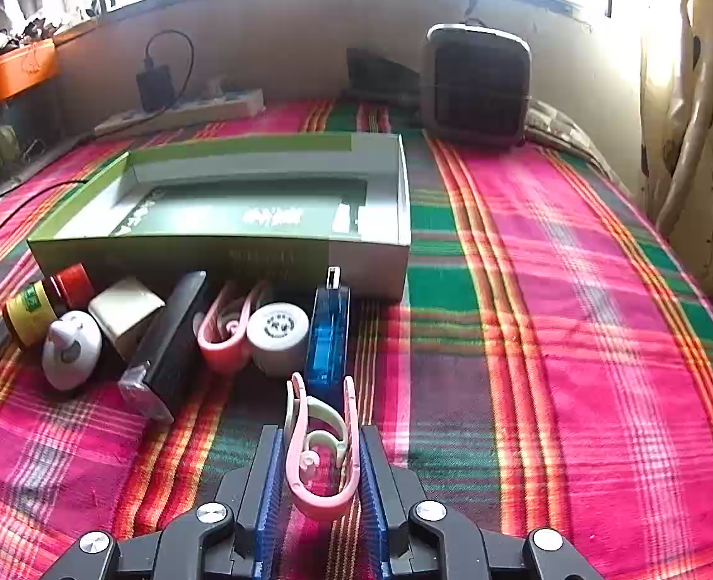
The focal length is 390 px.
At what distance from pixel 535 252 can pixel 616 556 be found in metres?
0.189

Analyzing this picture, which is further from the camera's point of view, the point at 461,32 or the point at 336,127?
the point at 336,127

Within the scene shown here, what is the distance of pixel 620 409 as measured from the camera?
0.487 ft

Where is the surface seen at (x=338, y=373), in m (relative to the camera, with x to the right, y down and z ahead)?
(-0.006, 0.031, 0.142)

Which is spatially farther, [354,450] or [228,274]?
[228,274]

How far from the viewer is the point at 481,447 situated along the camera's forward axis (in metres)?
0.137

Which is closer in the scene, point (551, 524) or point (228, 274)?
point (551, 524)

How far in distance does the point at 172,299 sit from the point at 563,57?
636 mm

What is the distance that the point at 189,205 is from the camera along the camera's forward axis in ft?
0.895

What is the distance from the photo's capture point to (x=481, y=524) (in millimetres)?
113

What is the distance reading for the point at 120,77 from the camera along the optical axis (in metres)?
0.506

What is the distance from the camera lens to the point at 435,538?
6.5 centimetres

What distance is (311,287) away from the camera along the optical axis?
197 mm

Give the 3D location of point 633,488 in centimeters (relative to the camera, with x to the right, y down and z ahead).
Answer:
(12.2, 7.8, 11.8)

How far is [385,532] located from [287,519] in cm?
6.4

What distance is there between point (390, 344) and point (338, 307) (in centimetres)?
3.2

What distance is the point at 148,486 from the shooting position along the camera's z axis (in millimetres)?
117
